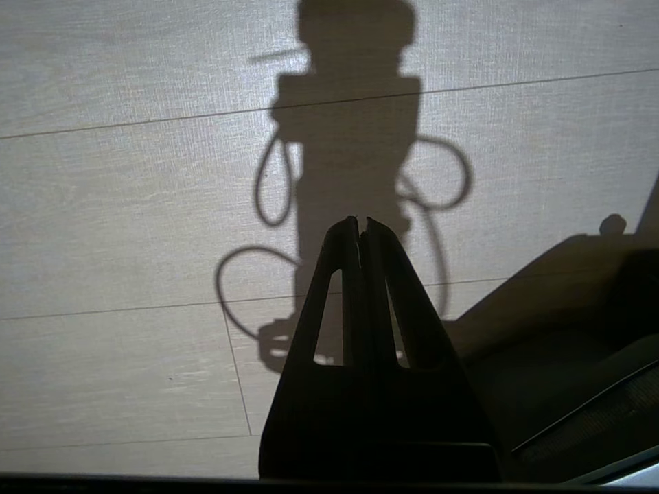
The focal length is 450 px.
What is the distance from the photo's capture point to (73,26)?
1.262 feet

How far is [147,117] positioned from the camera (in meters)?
0.41

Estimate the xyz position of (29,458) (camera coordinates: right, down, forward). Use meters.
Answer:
(-0.416, 0.293, 0.603)

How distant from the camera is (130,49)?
392 mm

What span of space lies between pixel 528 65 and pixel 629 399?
0.28m

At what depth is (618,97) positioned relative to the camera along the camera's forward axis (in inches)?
16.10

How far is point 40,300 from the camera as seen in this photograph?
496 millimetres

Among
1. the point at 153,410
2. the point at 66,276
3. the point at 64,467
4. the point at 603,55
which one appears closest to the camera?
the point at 603,55

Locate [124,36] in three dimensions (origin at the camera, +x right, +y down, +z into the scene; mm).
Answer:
(-179, -184, 388)

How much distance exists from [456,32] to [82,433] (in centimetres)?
64.4

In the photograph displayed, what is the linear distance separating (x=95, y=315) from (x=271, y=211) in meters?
0.24

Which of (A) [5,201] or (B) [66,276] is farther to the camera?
(B) [66,276]

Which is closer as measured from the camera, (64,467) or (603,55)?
(603,55)

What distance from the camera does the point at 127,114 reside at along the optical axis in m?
0.41

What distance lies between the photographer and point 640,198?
1.460 feet

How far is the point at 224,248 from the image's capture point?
465 millimetres

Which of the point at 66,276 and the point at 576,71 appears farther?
the point at 66,276

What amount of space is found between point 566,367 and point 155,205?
435mm

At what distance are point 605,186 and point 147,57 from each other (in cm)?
44.6

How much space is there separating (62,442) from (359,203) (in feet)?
1.69

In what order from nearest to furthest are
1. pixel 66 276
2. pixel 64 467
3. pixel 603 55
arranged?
pixel 603 55 < pixel 66 276 < pixel 64 467

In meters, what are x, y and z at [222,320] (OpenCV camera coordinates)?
(-0.121, 0.082, 0.500)

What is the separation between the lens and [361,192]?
0.44 metres
